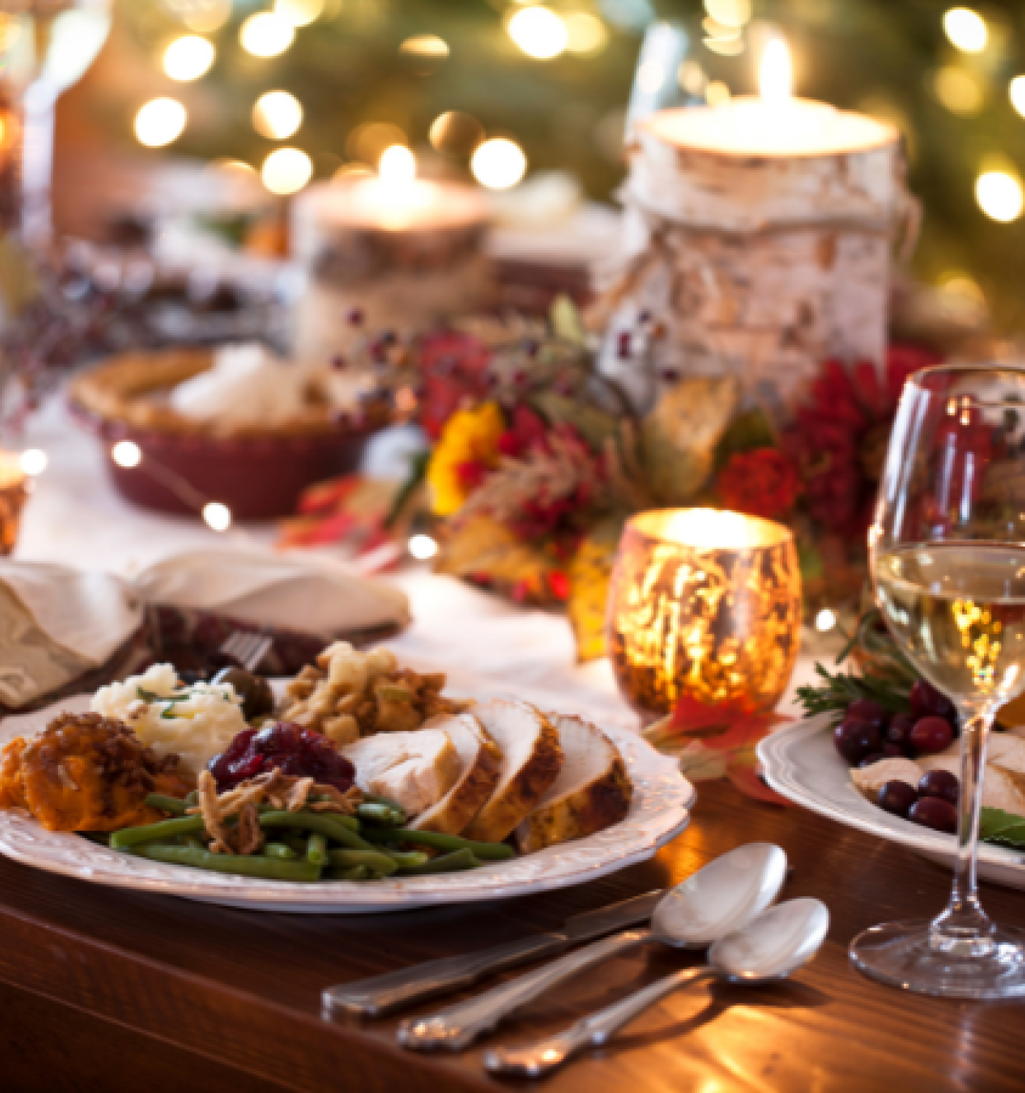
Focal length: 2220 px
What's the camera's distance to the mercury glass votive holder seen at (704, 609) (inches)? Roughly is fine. 40 inches
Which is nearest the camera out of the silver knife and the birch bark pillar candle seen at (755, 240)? the silver knife
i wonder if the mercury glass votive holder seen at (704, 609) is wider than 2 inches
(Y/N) Y
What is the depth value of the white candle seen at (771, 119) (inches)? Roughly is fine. 50 inches
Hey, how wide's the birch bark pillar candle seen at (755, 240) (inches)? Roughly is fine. 6 inches
